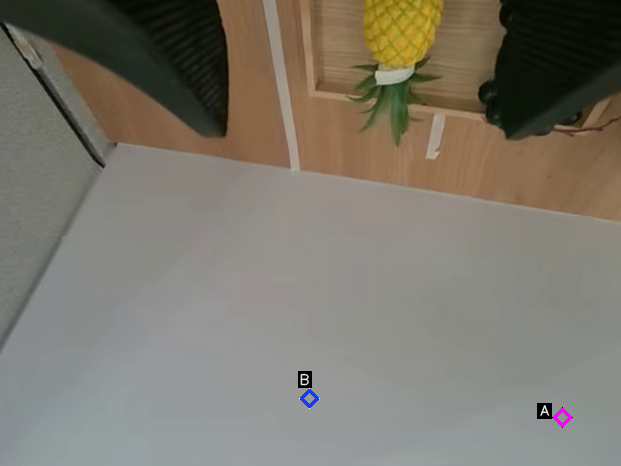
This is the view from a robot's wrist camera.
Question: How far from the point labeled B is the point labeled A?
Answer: Roughly 9.6 inches in a straight line.

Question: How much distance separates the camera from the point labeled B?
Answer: The depth is 19.1 inches.

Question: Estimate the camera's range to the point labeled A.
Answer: Roughly 17.9 inches from the viewpoint.

